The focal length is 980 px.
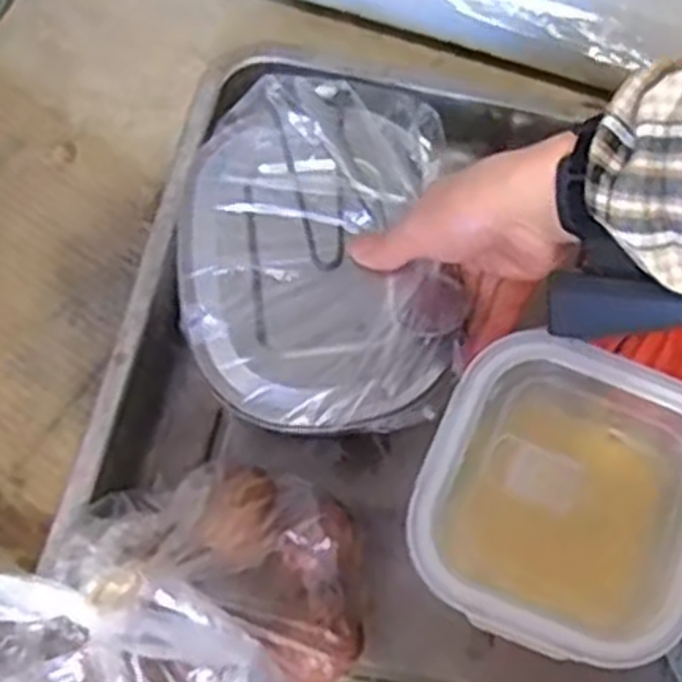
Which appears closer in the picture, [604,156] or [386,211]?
[604,156]

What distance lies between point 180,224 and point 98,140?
0.13m

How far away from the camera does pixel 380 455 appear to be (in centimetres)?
54.2

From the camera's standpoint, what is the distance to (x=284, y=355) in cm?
50.8

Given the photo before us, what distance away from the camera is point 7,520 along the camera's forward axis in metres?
0.55

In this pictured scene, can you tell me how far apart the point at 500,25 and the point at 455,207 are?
0.19 meters

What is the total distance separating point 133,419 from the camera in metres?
0.53

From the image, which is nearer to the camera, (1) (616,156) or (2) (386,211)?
(1) (616,156)

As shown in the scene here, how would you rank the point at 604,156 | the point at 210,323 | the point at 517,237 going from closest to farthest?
the point at 604,156
the point at 517,237
the point at 210,323

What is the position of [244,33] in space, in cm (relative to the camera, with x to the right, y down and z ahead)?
(-5.9, -19.7, 65.3)

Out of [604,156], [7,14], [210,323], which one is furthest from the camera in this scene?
[7,14]

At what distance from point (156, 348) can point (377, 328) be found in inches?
5.07

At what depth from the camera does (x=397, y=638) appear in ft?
1.68

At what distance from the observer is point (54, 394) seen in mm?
574

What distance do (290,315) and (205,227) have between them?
6.5cm

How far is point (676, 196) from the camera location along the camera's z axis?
0.36m

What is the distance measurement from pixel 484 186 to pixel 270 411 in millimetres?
159

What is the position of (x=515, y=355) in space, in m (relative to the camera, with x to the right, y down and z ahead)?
(0.080, 0.006, 0.443)

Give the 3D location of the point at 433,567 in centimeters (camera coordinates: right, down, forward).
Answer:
(4.1, 9.9, 42.7)

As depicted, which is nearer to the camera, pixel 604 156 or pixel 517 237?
pixel 604 156

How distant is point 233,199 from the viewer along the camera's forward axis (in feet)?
1.75

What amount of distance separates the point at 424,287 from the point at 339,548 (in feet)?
0.45

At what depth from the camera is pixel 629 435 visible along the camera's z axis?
470 mm
